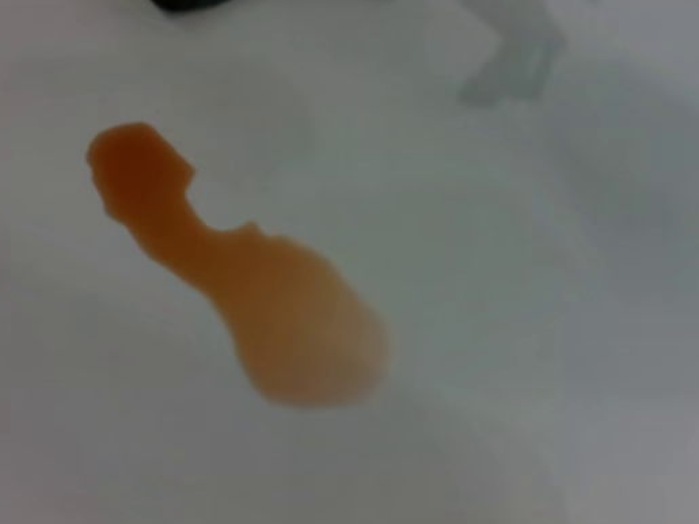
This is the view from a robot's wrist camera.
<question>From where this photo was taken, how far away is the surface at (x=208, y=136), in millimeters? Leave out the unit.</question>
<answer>288</answer>
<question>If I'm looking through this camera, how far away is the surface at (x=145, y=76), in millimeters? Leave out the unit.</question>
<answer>291</answer>
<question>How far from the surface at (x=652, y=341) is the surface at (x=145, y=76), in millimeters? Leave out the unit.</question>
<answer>207</answer>
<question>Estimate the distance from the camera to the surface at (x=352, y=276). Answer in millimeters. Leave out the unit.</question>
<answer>278</answer>
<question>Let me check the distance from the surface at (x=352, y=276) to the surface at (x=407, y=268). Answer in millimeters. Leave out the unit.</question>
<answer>22</answer>
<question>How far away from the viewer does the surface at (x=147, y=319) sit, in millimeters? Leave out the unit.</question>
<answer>246</answer>
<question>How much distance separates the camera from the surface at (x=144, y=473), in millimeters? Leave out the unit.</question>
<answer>224</answer>
